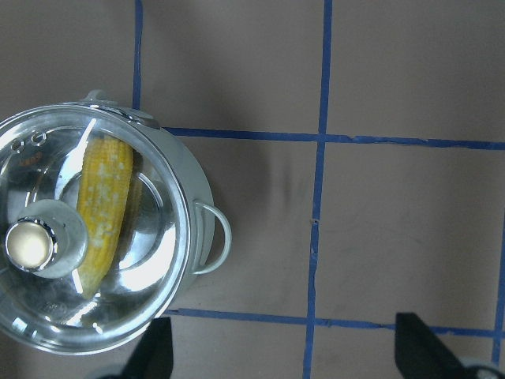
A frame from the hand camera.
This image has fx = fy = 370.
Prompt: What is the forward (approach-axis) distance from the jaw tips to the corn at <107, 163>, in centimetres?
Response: about 23.4 centimetres

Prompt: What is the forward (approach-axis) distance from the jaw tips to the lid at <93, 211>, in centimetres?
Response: about 22.8 centimetres

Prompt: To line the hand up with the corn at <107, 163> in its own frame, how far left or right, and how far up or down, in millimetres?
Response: 167 millimetres to the left and 59 millimetres up

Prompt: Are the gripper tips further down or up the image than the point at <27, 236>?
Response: down

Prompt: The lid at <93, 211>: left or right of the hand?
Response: left

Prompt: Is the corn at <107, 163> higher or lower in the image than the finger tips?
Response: higher

